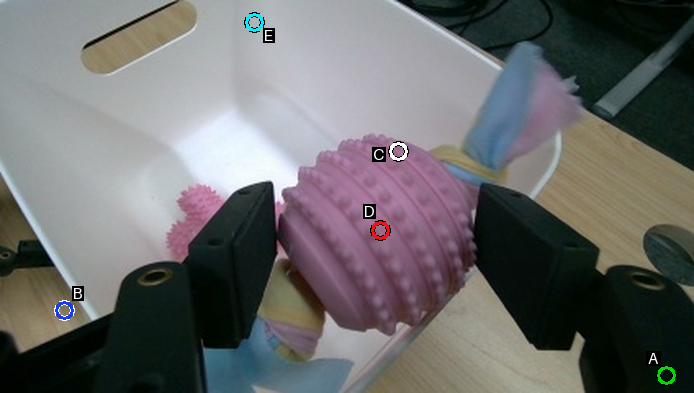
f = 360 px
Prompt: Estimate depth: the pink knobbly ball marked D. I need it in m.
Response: 0.084 m

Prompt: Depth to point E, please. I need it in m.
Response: 0.283 m

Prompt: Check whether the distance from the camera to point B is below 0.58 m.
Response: yes

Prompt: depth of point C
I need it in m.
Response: 0.095 m

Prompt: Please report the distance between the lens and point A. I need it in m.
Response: 0.047 m

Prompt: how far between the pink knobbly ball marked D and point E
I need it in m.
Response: 0.260 m

